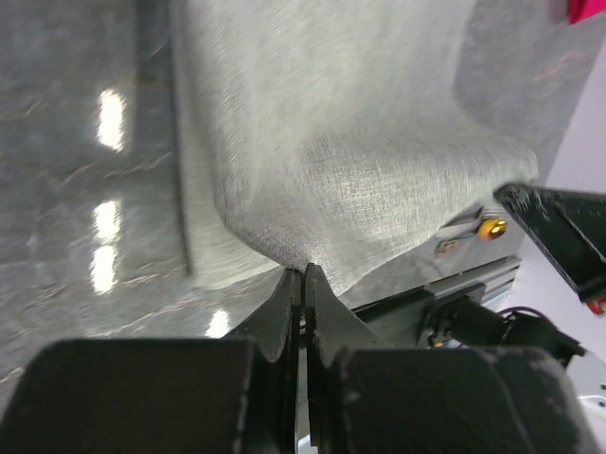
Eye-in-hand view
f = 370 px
1. Estimate how far from the lens point x=50, y=323 is. Report lengths in cm. Leave out the unit.
16.4
2. Find the distance between point x=436, y=105 and the camera. Report lengths in cm. Leave out the unit.
30.8
3. Which sits further from the lens, point x=464, y=360 or point x=48, y=101?
point x=48, y=101
4. What's the distance to point x=436, y=326 from the camera position (cm)? Leave out the unit.
49.8
5. Please estimate how far point x=48, y=101 lies from point x=239, y=165. Report lengths in cm. Leave out the unit.
7.8
